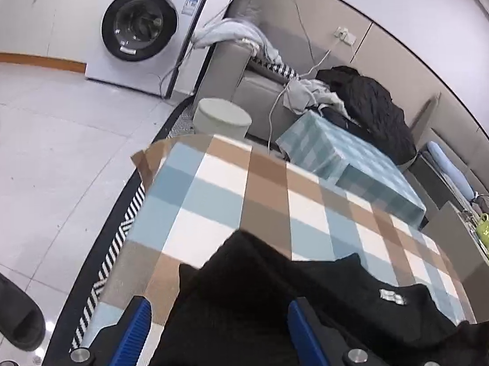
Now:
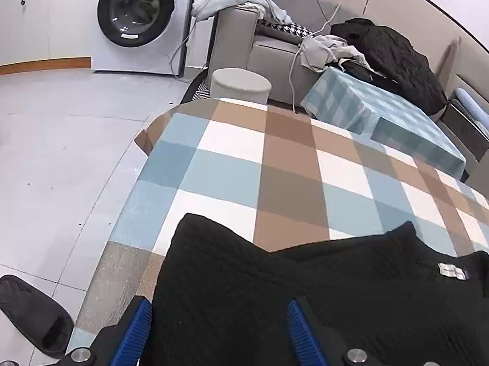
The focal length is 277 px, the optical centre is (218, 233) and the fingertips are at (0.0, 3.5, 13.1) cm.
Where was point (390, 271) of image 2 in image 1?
[339, 291]
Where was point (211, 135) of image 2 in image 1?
[205, 167]
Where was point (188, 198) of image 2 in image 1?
[187, 216]
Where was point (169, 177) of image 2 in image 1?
[173, 197]
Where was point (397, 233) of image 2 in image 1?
[344, 260]
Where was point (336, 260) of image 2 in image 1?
[300, 275]
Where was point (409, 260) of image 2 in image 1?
[354, 283]
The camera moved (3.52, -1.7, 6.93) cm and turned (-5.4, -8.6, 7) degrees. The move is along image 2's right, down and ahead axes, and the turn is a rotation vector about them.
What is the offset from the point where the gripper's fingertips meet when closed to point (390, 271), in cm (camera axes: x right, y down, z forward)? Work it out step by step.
Same point in image 1: (339, 291)
Lens distortion: too large to triangulate
Estimated depth: about 20.6 cm
Right of the camera: about 15.0 cm
Down from the camera: about 3.3 cm
Offset = (right, down, depth) - fingertips = (15.0, 3.3, 20.6) - (0.0, 3.5, 13.1) = (15.0, -0.2, 7.5) cm
Between the fingers? no
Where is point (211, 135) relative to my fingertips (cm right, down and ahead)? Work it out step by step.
Same point in image 1: (205, 167)
Lens distortion: small
With the camera's turn undone = (205, 167) rotated by (5.4, 8.6, -7) degrees = (237, 138)
Disparity in x = 237 - 211 = 26 px
Pixels from centre = 237 - 218 = 19 px
Depth = (focal length * move right - pixels from centre * move ahead) / disparity = (277 * 3.52 - 19 * 6.93) / 26 = (975.04 - 131.67) / 26 = 843.37 / 26 = 32.4 cm
Right of the camera: about -0.9 cm
Down from the camera: about -12.0 cm
Offset = (right, down, depth) - fingertips = (-0.9, -12.0, 32.4) - (0.0, 3.5, 13.1) = (-0.9, -15.5, 19.3) cm
Between the fingers? no
